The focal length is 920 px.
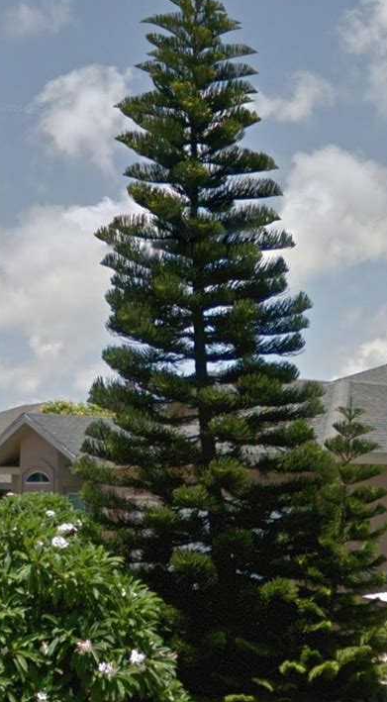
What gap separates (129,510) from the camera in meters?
10.7

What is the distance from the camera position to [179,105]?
37.5ft

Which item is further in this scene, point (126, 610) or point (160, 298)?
point (160, 298)

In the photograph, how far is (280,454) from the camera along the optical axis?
35.7 feet

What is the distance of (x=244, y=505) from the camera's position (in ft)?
35.2

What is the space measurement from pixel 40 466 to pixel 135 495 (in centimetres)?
856

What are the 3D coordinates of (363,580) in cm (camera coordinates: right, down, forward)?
(193, 260, 1046)

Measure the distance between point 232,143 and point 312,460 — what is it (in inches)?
159

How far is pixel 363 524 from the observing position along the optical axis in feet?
35.4

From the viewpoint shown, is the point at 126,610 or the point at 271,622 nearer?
the point at 126,610

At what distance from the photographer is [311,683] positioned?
1003cm

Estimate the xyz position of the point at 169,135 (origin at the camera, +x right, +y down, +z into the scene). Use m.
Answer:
(-0.29, -2.62, 11.20)

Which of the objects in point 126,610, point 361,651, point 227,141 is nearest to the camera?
point 126,610

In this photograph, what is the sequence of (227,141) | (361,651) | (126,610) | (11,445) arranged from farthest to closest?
(11,445) → (227,141) → (361,651) → (126,610)

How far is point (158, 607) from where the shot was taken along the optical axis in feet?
29.5

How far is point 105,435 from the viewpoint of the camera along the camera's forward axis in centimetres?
1092

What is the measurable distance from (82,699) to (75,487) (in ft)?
39.0

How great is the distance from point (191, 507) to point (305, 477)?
1.54 metres

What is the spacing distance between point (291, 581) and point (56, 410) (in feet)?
68.8

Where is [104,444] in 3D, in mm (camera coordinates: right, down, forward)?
(-1065, 1112, 11036)

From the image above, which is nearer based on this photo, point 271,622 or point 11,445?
point 271,622

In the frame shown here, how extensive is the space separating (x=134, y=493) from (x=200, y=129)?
4.59 meters

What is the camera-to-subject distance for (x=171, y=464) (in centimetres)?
1079
